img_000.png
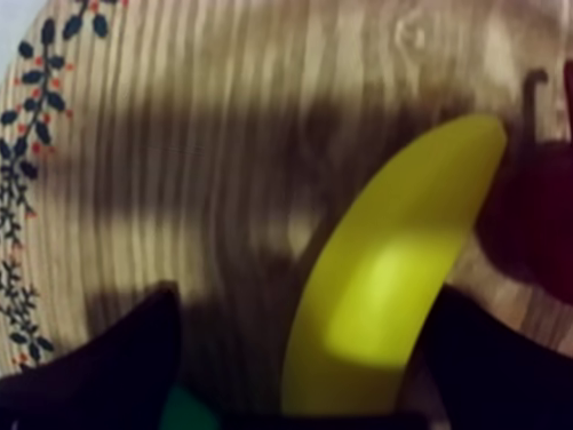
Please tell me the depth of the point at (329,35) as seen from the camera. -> 12.7 centimetres
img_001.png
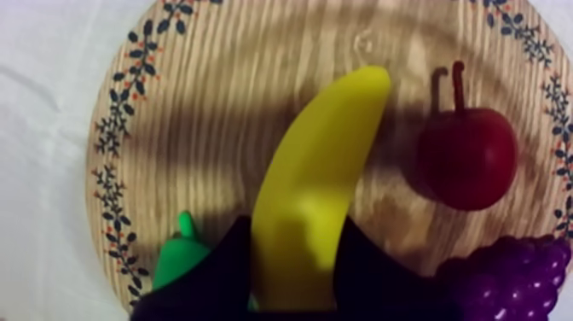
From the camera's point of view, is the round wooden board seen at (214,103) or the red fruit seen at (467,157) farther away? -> the round wooden board
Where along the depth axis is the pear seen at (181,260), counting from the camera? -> 15.8 centimetres
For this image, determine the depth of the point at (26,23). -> 19.0 centimetres
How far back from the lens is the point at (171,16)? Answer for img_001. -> 16.1 centimetres
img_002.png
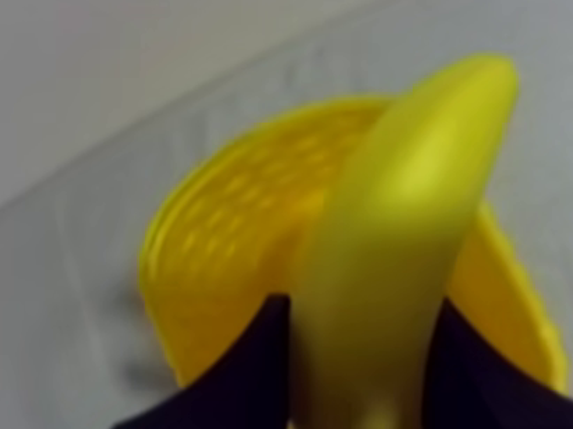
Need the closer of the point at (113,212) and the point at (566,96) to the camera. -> the point at (566,96)
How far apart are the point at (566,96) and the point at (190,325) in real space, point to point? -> 31.6 centimetres
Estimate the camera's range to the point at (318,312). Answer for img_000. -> 11.6 centimetres
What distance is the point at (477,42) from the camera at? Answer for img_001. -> 15.1 centimetres
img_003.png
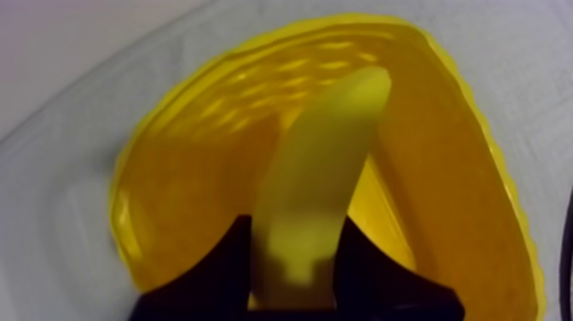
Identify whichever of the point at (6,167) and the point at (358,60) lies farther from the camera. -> the point at (6,167)
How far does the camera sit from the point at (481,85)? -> 24.4 centimetres
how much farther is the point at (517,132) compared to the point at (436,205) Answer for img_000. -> 2.3 centimetres
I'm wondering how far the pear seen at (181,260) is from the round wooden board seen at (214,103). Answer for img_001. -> 8.5 centimetres
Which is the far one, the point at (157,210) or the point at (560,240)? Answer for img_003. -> the point at (560,240)
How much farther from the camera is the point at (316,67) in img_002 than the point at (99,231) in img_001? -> 25.0 centimetres
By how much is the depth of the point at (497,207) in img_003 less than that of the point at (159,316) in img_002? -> 15.6 centimetres
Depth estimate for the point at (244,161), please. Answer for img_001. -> 17.8 centimetres
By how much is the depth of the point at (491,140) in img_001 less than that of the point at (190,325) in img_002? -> 19.5 centimetres
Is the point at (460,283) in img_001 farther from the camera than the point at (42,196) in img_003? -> no
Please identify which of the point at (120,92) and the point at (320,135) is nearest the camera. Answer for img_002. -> the point at (320,135)
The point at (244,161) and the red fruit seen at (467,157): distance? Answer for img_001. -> 11.3 centimetres
